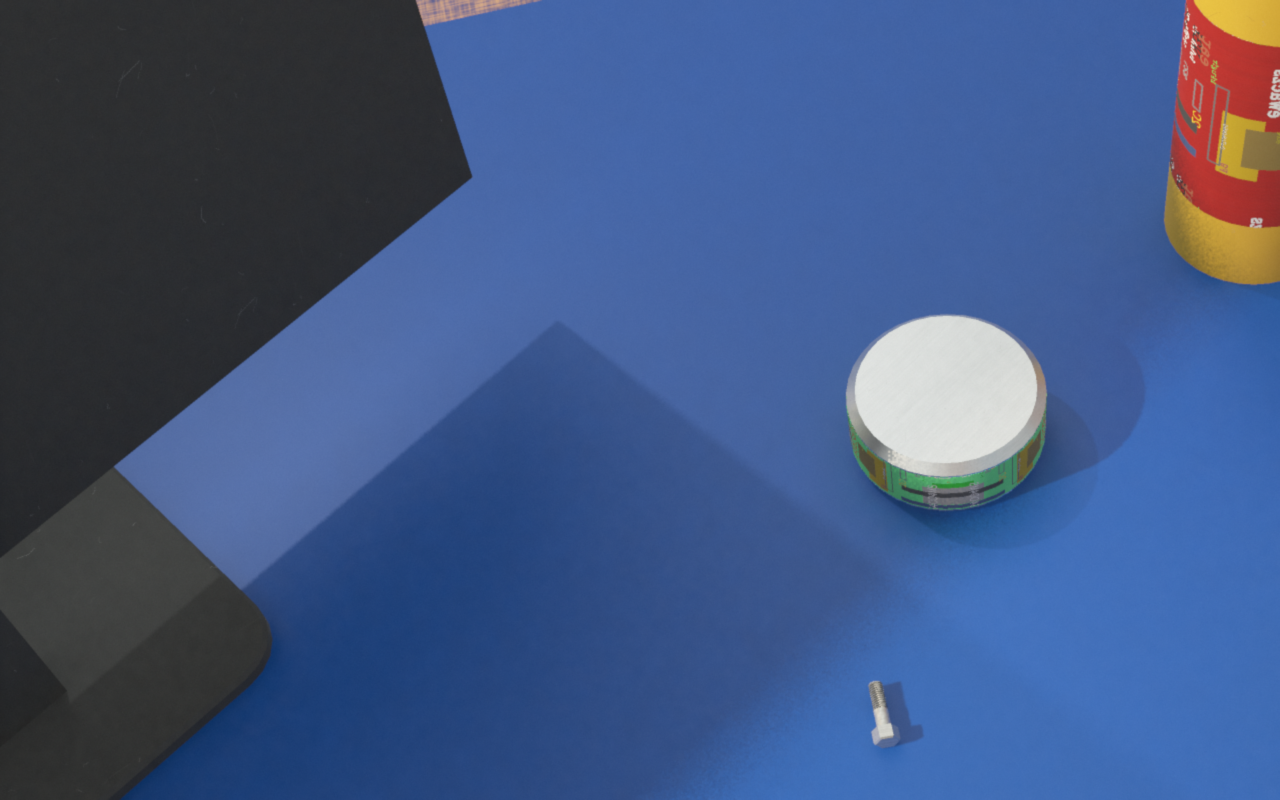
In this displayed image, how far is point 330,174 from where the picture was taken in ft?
2.77

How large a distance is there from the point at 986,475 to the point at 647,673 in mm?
164

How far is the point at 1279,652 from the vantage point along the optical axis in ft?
2.63

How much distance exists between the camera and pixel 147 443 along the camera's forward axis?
3.104 ft

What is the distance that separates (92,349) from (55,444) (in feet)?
0.15

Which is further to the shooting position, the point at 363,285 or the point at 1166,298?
the point at 363,285

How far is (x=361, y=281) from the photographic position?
0.98 meters

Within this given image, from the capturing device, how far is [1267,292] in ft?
2.96

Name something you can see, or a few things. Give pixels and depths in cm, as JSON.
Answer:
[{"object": "can", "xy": [947, 412], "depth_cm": 84.8}]

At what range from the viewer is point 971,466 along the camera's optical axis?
2.735 ft

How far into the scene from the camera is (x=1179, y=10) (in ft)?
3.31

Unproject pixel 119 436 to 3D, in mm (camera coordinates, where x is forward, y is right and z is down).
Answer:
(839, -218, 15)

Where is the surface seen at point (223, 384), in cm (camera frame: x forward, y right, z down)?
(96.0, -19.9, -0.7)

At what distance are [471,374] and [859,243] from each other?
194 millimetres

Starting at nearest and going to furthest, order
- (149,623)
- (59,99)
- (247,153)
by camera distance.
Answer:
(59,99) < (247,153) < (149,623)

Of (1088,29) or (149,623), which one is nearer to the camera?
(149,623)

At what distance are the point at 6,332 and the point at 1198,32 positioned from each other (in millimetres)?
486

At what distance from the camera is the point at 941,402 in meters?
0.85
